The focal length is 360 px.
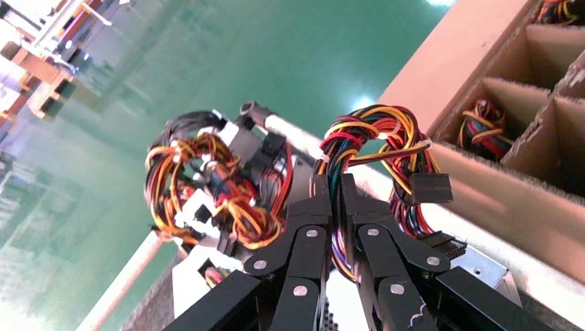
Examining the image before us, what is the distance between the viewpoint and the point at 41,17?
5.019m

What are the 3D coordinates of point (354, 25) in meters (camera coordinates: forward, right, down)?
(2.171, 0.374, -0.839)

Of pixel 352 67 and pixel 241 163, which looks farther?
pixel 352 67

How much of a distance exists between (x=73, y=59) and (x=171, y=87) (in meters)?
2.432

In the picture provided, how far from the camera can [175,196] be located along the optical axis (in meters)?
0.353

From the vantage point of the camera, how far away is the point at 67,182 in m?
3.425

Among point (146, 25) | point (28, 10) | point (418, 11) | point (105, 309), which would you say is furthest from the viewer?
point (28, 10)

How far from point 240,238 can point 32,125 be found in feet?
16.553

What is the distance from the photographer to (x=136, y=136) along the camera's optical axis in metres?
3.210

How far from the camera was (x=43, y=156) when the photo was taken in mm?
3857

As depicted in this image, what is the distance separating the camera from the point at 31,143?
4.134m

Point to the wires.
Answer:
(338, 228)

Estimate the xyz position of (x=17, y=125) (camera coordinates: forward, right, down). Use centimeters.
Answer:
(451.3, -332.2, -48.2)

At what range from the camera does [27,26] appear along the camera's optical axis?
485.9cm

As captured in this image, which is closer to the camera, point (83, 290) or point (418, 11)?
point (418, 11)

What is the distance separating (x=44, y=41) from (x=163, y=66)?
8.368 ft

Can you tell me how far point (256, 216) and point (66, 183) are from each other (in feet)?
12.327

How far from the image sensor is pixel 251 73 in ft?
8.574
